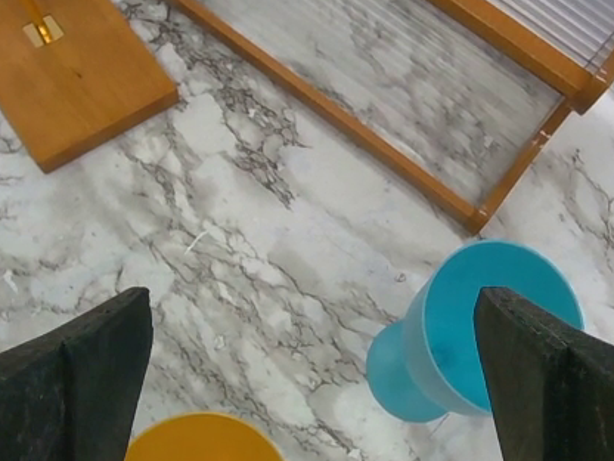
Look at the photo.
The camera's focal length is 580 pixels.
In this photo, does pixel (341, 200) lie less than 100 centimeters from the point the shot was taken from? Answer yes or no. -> yes
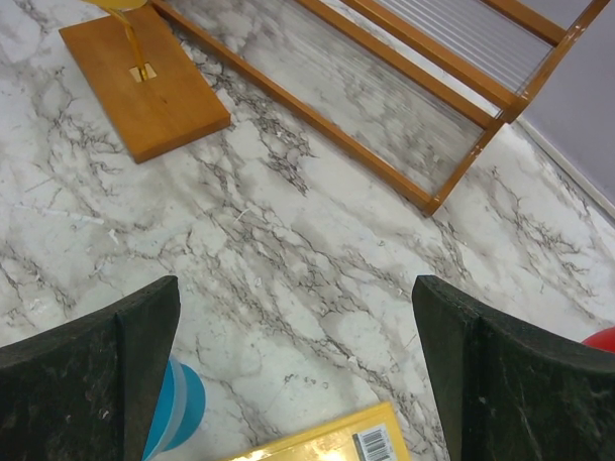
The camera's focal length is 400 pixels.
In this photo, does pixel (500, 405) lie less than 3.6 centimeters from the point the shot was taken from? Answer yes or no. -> no
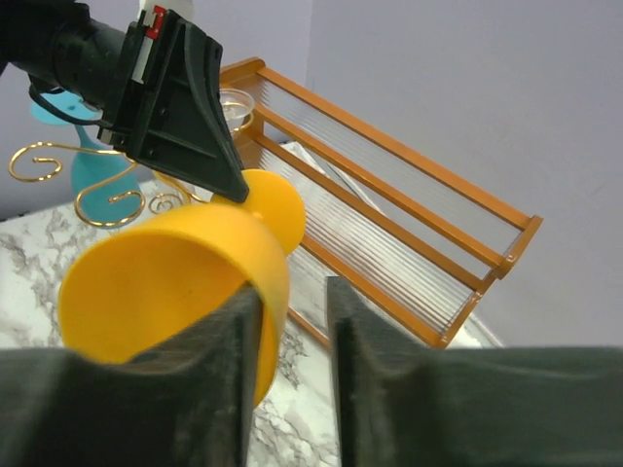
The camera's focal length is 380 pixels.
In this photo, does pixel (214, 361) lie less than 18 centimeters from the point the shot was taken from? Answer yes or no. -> yes
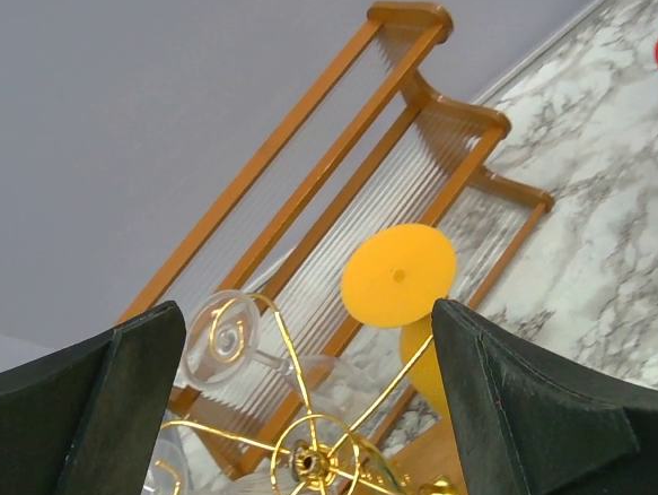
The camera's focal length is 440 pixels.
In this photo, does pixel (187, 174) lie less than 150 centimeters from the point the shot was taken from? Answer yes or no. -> yes
